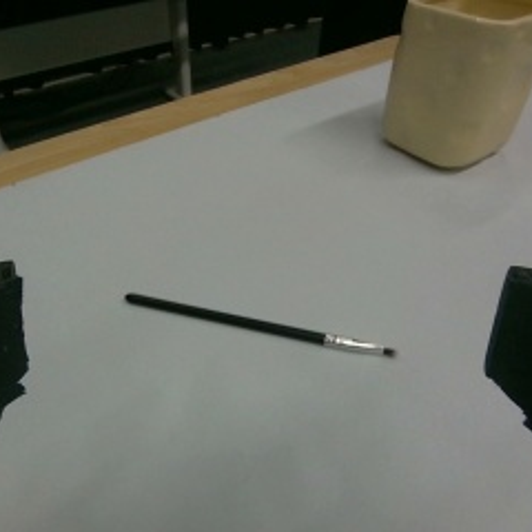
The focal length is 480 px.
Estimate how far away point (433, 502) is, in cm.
19.4
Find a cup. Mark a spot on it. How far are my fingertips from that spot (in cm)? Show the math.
Where the fingertips would meet: pixel (251, 298), depth ~ 11.4 cm
Cup: pixel (473, 47), depth ~ 31.4 cm
Ahead = object depth - fingertip depth = 31.4 - 11.4 = 20.0 cm
Right of the fingertips ~ 16.3 cm
Down from the fingertips ~ -15.1 cm
Total distance = sqrt(ahead**2 + right**2 + down**2) = sqrt(20.0**2 + 16.3**2 + (-15.1)**2) = 29.9 cm
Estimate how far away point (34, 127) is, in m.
1.835
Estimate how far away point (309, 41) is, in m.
2.458
